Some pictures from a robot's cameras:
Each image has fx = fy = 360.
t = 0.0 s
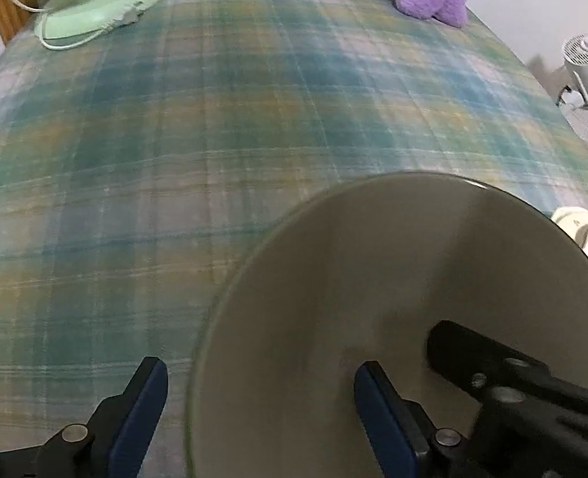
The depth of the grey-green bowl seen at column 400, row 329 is 0.121 m.
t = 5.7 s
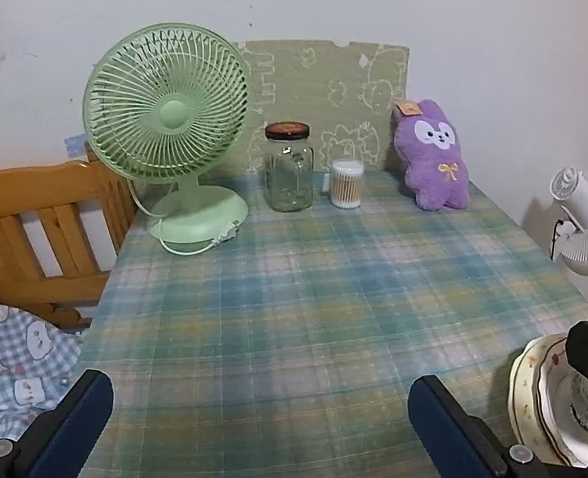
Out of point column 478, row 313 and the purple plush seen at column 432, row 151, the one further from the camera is the purple plush seen at column 432, row 151.
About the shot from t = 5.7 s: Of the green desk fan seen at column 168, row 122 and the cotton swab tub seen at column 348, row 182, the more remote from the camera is the cotton swab tub.
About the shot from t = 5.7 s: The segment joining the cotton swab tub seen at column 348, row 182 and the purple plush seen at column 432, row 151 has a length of 0.172 m.
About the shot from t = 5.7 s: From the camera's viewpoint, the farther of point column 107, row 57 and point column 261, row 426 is point column 107, row 57.
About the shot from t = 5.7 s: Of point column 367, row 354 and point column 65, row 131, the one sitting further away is point column 65, row 131.
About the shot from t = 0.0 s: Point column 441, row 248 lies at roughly 0.111 m from the camera.
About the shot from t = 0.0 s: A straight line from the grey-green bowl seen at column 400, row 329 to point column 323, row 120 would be 0.175 m long.
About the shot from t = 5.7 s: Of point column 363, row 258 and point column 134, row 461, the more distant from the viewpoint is point column 363, row 258.
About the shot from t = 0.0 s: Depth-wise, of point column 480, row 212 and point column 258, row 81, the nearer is point column 480, row 212.
